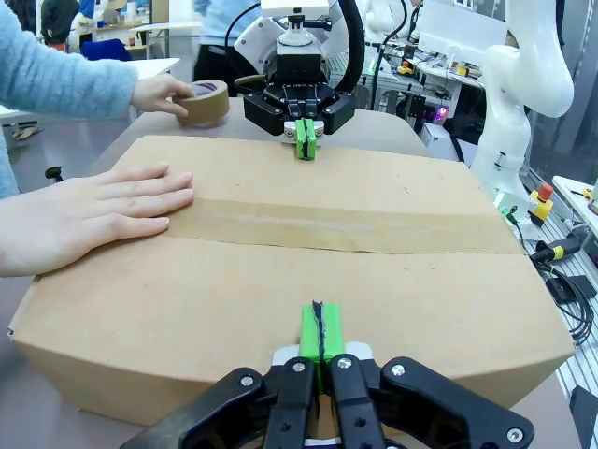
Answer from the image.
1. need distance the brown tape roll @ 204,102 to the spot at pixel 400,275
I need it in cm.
About 49.4 centimeters apart.
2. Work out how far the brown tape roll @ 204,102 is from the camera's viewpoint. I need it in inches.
Somewhere near 22.1 inches.
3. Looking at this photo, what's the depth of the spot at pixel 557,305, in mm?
The spot at pixel 557,305 sits about 520 millimeters away.
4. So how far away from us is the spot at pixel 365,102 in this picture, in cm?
224.0 centimeters or so.
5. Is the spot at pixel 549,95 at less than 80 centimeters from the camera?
yep
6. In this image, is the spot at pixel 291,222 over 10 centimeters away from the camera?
yep
